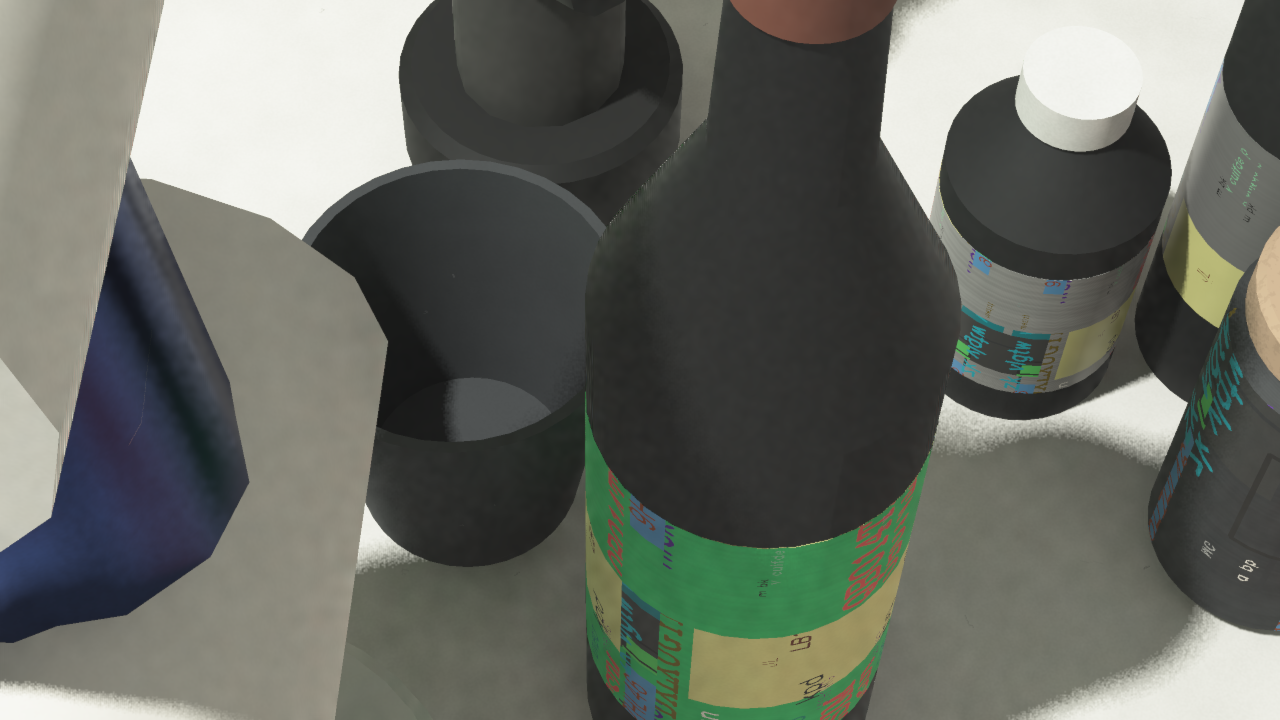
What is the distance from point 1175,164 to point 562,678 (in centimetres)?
25.4

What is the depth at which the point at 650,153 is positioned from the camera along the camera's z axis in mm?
698

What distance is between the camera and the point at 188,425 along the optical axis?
0.385 meters

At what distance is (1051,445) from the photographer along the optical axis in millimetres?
678

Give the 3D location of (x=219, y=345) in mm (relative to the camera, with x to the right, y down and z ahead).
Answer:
(-75, -3, 423)

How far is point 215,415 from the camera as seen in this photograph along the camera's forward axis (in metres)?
0.395

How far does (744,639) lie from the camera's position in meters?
0.527

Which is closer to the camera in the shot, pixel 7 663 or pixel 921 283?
pixel 7 663

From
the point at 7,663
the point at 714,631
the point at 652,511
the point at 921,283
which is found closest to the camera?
the point at 7,663

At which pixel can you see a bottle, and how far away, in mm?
(1048, 222), 608 mm

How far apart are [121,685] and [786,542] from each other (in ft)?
0.507

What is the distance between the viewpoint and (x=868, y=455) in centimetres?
46.7

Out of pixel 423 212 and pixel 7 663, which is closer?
pixel 7 663

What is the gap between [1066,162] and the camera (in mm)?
602

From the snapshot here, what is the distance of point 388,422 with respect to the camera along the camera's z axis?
0.674 meters

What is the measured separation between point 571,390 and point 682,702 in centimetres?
12.3

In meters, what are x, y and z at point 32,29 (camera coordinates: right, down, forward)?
(-0.074, -0.040, 0.290)

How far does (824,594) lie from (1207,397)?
0.448 ft
